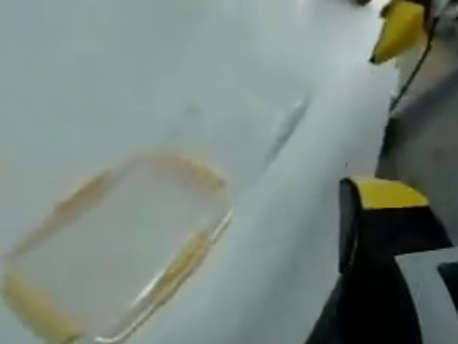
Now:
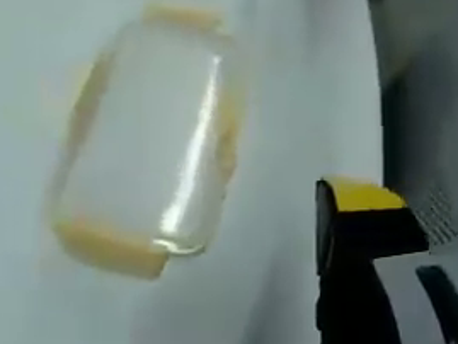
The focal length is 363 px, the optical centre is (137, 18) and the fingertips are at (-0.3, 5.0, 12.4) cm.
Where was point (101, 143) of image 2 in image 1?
[68, 239]
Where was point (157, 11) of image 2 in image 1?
[172, 156]
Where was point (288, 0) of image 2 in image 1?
[299, 190]
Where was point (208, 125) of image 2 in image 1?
[169, 263]
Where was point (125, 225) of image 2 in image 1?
[60, 303]
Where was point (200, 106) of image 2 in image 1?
[171, 247]
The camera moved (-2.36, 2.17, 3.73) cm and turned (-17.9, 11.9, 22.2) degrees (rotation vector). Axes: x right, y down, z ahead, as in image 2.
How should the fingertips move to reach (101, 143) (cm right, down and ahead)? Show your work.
Same point in image 1: (68, 239)
Lens distortion: too large to triangulate
Depth by eye ≈ 23.4 cm
Right of the camera ≈ -2.5 cm
Down from the camera ≈ 8.5 cm
Offset = (right, down, depth) − fingertips = (-2.5, 8.5, 23.4) − (-0.3, 5.0, 12.4) = (-2.2, 3.5, 11.0) cm
Would the fingertips close on that exact spot? no
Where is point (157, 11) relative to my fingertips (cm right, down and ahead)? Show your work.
Same point in image 1: (172, 156)
Lens distortion: too large to triangulate
Depth by eye ≈ 31.4 cm
Right of the camera = (x − centre x) × depth / focal length = (157 − 137) × 31.4 / 363 = 1.7 cm
Down from the camera = (y − centre y) × depth / focal length = (11 − 18) × 31.4 / 363 = -0.6 cm
Offset = (right, down, depth) − fingertips = (1.7, -0.6, 31.4) − (-0.3, 5.0, 12.4) = (2.0, -5.6, 19.0) cm
Would the fingertips close on that exact spot? no
